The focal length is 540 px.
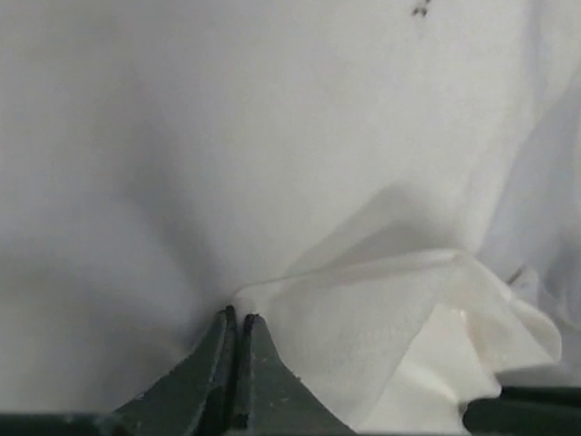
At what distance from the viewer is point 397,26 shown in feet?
0.573

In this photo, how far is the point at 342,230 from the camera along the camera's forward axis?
0.567ft

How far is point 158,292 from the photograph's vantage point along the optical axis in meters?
0.138

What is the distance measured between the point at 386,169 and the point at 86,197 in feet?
0.318

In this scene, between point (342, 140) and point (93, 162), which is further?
point (342, 140)

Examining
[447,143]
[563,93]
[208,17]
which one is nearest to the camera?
[208,17]

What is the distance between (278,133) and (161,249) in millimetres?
46

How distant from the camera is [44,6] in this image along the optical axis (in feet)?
0.377

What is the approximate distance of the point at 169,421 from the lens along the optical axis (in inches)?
2.89

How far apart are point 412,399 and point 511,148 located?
0.105 metres

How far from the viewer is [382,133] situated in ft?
0.581

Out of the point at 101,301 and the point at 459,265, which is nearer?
the point at 101,301

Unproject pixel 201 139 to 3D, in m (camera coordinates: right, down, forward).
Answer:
(-0.023, -0.020, 0.140)

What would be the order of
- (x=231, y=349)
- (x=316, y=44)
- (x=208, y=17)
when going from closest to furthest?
(x=231, y=349) < (x=208, y=17) < (x=316, y=44)

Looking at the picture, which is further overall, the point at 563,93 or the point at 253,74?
the point at 563,93

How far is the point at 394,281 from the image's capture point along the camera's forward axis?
16.6 cm

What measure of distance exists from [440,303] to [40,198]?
0.408ft

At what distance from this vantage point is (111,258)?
0.130 meters

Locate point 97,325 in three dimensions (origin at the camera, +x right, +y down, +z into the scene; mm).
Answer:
(-48, 27, 130)

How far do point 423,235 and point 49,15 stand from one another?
13.7 centimetres

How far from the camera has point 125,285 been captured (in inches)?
5.22

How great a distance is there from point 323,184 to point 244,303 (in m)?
0.043

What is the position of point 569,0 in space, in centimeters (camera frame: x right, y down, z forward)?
(11.0, -8.5, 22.5)
